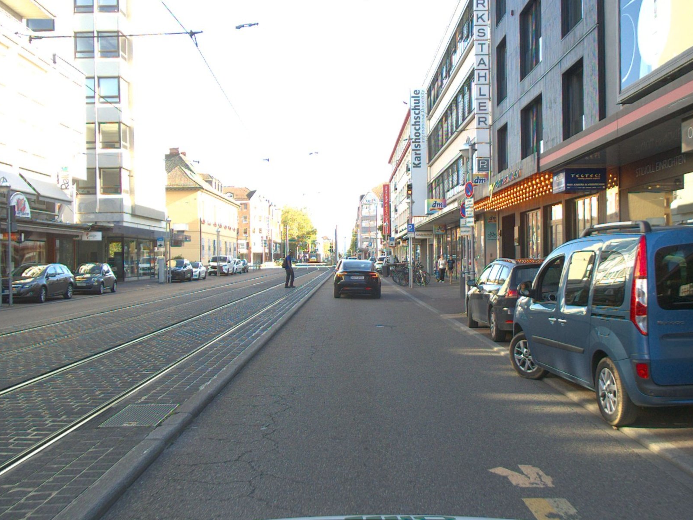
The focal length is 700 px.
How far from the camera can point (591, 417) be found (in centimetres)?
687

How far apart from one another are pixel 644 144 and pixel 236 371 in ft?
30.0

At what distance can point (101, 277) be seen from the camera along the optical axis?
34.8 metres

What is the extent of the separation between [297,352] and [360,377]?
251 centimetres

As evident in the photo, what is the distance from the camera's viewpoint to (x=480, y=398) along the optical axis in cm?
772

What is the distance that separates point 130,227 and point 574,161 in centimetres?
3726

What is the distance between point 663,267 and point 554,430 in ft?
5.54

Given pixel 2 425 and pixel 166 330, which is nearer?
pixel 2 425

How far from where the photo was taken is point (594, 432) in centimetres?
629

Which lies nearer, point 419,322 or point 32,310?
point 419,322

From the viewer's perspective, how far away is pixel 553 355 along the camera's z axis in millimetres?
8172

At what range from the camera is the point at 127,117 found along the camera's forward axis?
5308 centimetres

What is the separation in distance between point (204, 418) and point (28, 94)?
35.7 meters

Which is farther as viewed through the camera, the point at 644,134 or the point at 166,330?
the point at 166,330

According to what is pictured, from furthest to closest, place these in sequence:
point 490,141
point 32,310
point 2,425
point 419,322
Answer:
point 490,141 > point 32,310 > point 419,322 > point 2,425

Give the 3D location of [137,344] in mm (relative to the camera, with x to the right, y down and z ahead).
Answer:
(-3647, 1404, 12349)

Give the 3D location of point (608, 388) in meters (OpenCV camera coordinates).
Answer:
(2.52, 1.18, 6.66)

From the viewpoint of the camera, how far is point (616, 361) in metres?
6.45

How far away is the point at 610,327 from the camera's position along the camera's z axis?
6559 millimetres

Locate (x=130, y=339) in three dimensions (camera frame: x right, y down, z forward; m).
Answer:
(-4.02, 1.41, 13.12)

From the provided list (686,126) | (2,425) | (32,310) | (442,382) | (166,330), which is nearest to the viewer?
(2,425)

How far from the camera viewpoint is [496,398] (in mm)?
7655

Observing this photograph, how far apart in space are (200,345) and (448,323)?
6838mm
